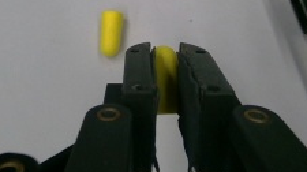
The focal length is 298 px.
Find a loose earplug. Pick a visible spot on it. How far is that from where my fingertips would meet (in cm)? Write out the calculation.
Where the fingertips would meet: at (158, 62), depth ≈ 11.2 cm
Loose earplug: at (111, 33), depth ≈ 16.1 cm
Ahead = object depth - fingertip depth = 16.1 - 11.2 = 4.9 cm
Right of the fingertips ≈ -2.1 cm
Down from the fingertips ≈ -1.3 cm
Total distance = sqrt(ahead^2 + right^2 + down^2) = sqrt(4.9^2 + (-2.1)^2 + (-1.3)^2) = 5.5 cm
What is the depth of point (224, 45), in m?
0.163
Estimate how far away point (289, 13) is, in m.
0.166
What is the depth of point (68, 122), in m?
0.158
